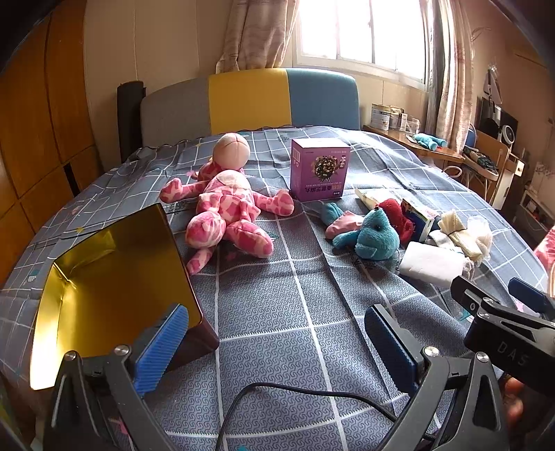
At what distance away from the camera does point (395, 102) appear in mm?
1098

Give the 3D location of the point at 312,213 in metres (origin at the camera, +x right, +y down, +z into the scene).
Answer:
(0.067, -0.052, 0.377)

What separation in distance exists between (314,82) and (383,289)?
1.004m

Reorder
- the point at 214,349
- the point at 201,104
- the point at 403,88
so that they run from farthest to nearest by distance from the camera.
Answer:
the point at 403,88 → the point at 201,104 → the point at 214,349

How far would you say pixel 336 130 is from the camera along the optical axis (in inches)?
28.91

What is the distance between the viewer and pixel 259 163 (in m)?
0.622

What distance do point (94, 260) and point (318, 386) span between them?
1.395 ft

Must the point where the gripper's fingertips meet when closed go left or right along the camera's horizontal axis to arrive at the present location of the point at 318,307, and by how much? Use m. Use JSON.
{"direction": "right", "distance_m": 0.050}

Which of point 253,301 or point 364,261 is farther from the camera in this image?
point 364,261

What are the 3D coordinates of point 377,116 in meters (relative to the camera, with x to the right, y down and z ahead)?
(0.641, -0.788, 1.053)

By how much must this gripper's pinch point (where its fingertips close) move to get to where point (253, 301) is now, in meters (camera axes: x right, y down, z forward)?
(-0.026, 0.035, 0.112)

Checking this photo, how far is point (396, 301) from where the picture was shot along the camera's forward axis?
221 mm

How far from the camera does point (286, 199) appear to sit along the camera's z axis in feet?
1.190

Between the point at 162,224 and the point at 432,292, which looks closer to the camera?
the point at 432,292

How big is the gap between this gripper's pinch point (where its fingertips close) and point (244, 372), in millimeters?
107

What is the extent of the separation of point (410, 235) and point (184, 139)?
982 mm

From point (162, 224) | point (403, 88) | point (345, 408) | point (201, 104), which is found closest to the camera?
point (345, 408)

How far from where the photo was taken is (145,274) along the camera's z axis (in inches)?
10.76

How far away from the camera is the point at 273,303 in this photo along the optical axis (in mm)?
241

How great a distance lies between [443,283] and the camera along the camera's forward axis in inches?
8.40

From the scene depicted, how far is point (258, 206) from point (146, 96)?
3.310ft

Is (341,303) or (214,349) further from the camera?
(341,303)

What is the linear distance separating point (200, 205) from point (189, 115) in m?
0.824

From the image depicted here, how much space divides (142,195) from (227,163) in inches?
11.15

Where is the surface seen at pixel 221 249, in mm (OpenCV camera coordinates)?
(-83, 12, 317)

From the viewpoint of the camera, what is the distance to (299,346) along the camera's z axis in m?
0.197

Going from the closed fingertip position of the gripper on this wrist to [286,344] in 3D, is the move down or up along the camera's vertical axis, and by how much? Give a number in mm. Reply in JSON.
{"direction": "down", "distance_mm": 69}
